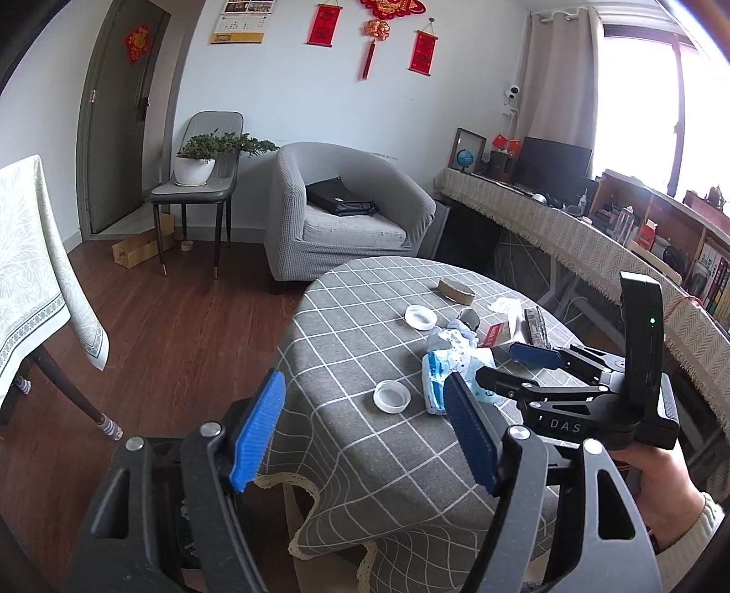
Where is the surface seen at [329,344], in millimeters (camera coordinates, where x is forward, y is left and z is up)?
(278, 33, -43)

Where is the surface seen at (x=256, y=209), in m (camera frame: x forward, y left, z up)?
(1.531, 0.635, 0.557)

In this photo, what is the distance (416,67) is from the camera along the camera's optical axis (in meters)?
1.241

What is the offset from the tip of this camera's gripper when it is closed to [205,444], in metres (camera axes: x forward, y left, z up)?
(-0.064, 0.047, -0.008)

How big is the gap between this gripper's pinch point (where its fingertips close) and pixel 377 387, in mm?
111

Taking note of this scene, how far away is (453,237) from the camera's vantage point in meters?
1.661

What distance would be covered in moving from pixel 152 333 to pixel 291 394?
38.09 inches

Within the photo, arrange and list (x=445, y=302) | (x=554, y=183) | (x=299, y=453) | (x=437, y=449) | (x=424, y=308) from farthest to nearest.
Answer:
1. (x=554, y=183)
2. (x=445, y=302)
3. (x=424, y=308)
4. (x=299, y=453)
5. (x=437, y=449)

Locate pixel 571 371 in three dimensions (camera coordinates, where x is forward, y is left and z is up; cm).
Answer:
(19.5, -18.8, -6.2)

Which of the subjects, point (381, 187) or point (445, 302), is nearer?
point (445, 302)

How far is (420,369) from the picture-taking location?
0.275m

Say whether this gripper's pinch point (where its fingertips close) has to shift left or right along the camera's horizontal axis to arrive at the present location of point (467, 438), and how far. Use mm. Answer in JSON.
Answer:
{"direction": "right", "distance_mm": 37}

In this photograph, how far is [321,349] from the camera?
269mm

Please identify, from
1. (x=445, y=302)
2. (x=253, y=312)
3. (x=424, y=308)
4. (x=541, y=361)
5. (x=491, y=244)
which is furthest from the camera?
(x=491, y=244)

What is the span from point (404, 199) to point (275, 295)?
29.71 inches

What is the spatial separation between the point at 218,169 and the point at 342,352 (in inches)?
56.89

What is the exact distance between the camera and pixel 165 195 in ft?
3.164

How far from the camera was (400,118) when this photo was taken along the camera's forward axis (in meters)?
1.433

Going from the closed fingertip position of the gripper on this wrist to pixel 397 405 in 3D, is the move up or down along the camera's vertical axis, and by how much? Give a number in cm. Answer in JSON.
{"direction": "down", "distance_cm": 5.4}

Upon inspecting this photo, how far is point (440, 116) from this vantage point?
145.8 centimetres

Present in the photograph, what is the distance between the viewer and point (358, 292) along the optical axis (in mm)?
379

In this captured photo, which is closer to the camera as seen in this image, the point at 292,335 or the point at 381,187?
the point at 292,335

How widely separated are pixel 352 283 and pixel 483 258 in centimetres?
165.2

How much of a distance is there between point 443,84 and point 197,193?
1.569m

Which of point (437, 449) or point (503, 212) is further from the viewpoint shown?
point (503, 212)

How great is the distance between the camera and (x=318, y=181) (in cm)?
141.2

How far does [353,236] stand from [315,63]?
3.619 ft
